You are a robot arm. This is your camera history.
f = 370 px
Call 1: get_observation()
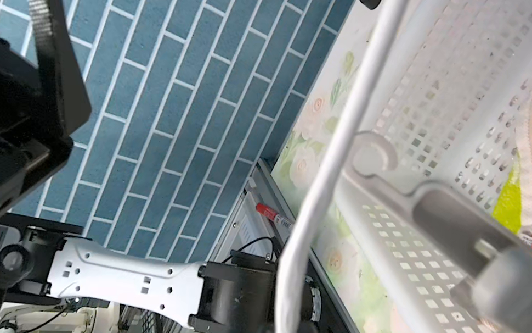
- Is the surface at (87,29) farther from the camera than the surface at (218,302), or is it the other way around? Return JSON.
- {"estimate": "surface at (87,29)"}
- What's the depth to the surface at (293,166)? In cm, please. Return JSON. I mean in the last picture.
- {"estimate_cm": 62.3}
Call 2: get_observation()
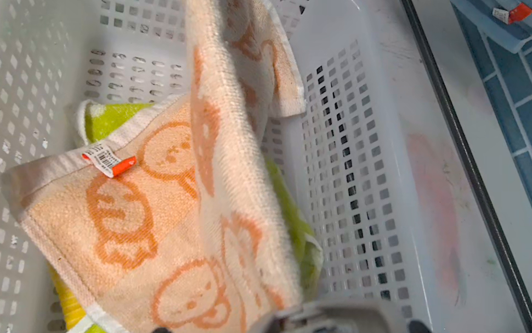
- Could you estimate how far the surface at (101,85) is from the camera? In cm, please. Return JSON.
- {"estimate_cm": 29.7}
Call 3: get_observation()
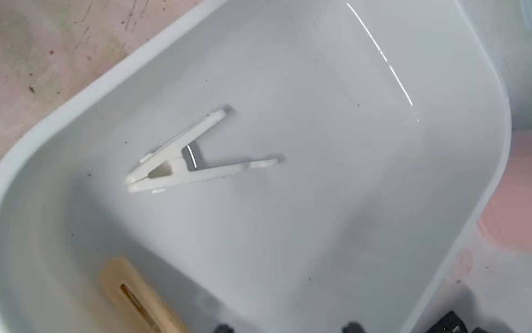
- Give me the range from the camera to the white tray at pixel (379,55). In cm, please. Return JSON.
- {"estimate_cm": 24.0}
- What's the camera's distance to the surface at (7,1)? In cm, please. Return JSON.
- {"estimate_cm": 16.9}
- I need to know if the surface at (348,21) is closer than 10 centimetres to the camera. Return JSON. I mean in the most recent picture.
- {"estimate": false}
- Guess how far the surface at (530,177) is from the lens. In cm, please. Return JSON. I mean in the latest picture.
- {"estimate_cm": 24.5}
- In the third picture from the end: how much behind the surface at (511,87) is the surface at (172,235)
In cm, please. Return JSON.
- {"estimate_cm": 47.0}
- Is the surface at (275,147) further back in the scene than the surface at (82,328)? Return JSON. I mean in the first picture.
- {"estimate": false}
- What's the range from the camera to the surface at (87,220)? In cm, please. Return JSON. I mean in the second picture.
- {"estimate_cm": 22.4}
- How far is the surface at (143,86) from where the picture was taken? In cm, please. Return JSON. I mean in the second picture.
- {"estimate_cm": 31.1}
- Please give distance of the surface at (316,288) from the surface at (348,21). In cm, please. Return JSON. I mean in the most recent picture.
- {"estimate_cm": 15.5}
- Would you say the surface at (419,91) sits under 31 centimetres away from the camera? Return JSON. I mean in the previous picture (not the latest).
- {"estimate": false}
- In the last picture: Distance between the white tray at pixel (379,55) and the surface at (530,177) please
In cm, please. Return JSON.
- {"estimate_cm": 12.7}
